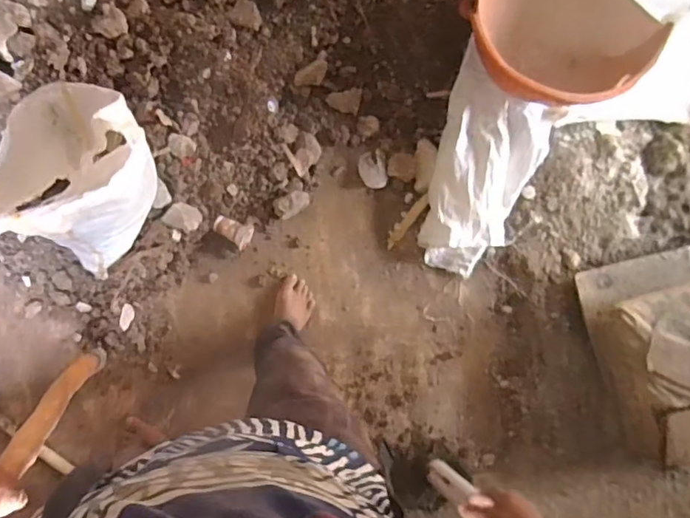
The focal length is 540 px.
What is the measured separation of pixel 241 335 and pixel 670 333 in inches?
39.14

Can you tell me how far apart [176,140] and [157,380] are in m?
0.58

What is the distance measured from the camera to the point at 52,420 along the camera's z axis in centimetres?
79.4

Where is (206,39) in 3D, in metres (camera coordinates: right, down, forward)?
(-0.318, -0.494, 1.231)

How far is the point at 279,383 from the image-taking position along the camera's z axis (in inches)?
32.42

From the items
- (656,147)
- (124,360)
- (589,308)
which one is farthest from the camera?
(656,147)

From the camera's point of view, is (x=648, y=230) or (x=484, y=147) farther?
(x=648, y=230)

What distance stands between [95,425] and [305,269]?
62.8 cm

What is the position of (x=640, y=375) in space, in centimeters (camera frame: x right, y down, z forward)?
(67.2, 26.9, 130.1)

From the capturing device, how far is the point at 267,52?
1272mm

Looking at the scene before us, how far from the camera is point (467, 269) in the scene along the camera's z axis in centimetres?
142.8

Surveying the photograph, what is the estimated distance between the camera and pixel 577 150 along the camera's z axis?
1.44 metres

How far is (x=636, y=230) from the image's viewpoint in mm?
1519

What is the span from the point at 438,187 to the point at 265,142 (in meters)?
0.44

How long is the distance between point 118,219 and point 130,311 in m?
0.31

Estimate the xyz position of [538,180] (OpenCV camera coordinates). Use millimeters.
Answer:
(486, -196, 1442)

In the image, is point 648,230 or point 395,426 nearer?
point 395,426

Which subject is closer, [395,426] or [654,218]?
[395,426]

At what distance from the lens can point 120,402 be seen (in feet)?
4.08

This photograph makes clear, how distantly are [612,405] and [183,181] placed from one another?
1155 millimetres

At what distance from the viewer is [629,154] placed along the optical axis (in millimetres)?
1484

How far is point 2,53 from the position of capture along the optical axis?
114.2 cm

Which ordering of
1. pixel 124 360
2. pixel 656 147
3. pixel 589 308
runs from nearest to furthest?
pixel 124 360
pixel 589 308
pixel 656 147
